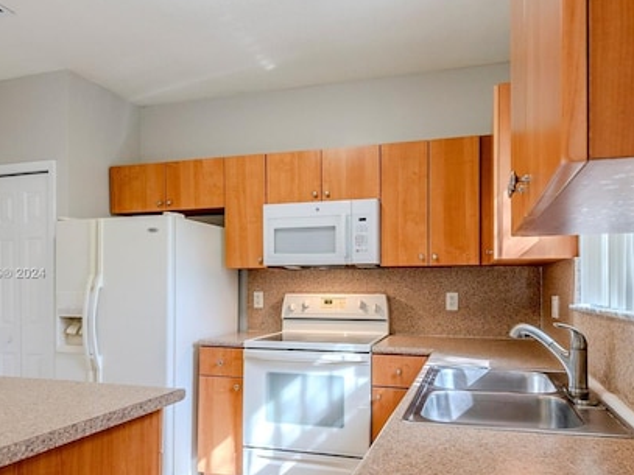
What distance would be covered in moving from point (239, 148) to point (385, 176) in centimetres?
119

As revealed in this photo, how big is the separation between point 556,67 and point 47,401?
1.34m

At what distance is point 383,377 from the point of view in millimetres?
2318

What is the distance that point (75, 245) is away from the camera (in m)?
2.86

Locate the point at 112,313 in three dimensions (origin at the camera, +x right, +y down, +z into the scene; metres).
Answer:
(-1.16, 0.44, 2.70)

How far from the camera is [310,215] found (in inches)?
108

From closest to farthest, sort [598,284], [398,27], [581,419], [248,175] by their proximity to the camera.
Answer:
[581,419] < [598,284] < [398,27] < [248,175]

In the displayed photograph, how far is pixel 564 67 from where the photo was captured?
40cm

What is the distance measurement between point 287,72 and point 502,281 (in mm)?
1856

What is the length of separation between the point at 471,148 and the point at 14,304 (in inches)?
117

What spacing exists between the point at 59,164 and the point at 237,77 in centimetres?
124

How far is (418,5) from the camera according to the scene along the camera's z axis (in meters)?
2.32

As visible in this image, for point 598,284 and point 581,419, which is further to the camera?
point 598,284

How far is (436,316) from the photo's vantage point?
9.28ft

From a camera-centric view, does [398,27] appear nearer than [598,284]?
No

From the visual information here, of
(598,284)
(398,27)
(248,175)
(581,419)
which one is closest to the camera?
(581,419)

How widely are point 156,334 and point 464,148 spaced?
77.9 inches

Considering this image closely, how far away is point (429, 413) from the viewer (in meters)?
1.31

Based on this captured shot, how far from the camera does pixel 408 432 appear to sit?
3.32ft

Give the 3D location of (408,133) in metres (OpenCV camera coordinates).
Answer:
(0.59, -0.66, 3.01)

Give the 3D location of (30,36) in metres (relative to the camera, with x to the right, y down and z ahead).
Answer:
(-1.55, -1.08, 2.73)

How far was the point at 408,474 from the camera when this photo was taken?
2.56 feet
